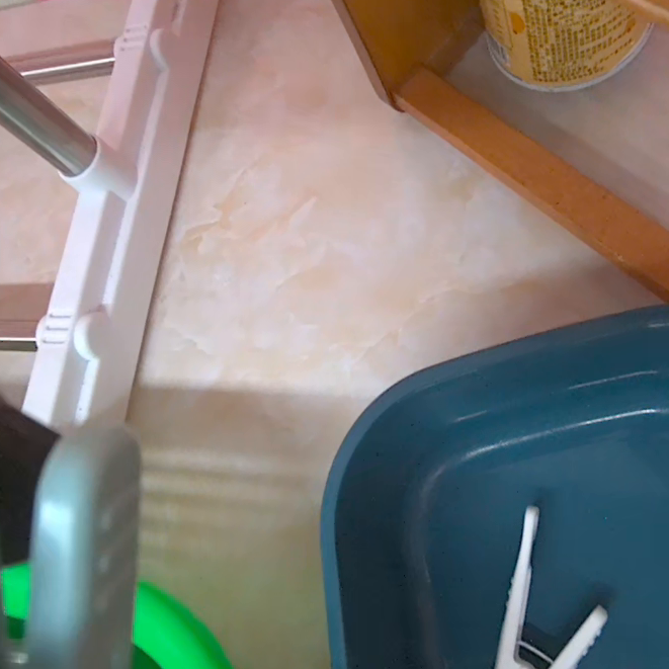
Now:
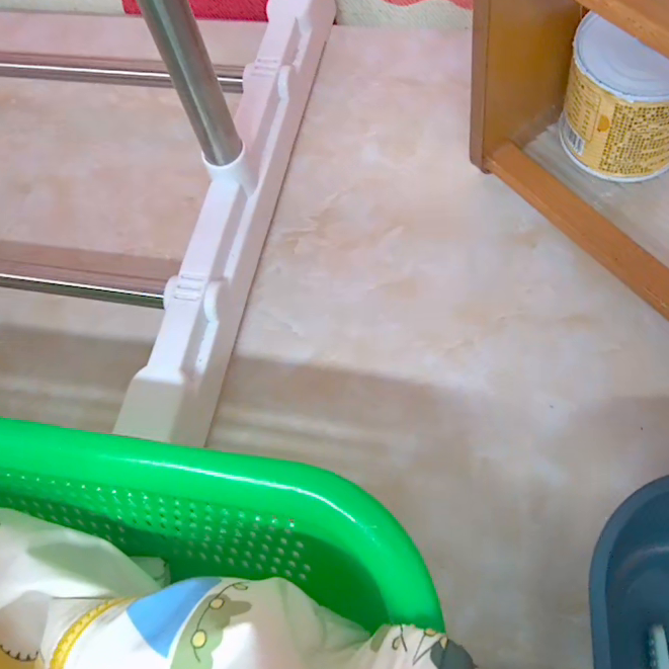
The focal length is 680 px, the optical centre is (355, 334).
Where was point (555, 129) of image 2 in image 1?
[485, 37]
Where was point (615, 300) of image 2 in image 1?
[572, 252]
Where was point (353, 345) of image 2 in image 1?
[261, 357]
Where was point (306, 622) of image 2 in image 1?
out of view
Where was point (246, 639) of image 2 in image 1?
out of view
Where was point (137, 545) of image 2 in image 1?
hidden
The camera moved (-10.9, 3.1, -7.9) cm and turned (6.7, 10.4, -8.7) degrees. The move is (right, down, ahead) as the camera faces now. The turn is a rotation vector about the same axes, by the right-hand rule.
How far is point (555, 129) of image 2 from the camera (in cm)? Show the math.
Match in image 1: (485, 37)
Lens distortion: small, but non-square pixels can throw off triangulation
Depth ≈ 43.0 cm
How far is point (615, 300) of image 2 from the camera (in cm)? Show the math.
Match in image 1: (572, 252)
Lens distortion: small
Corrected for the turn = (572, 252) rotated by (-6.7, -10.4, 8.7) degrees = (445, 357)
Shift in x = 445 − 615 = -170 px
Pixels from centre = 445 − 355 = 90 px
Depth = (focal length × move right − pixels from centre × move ahead) / shift = (680 × (-10.9) − 90 × (-7.9)) / (-170) = (-7412 − (-711)) / (-170) = -6701 / (-170) = 39.4 cm
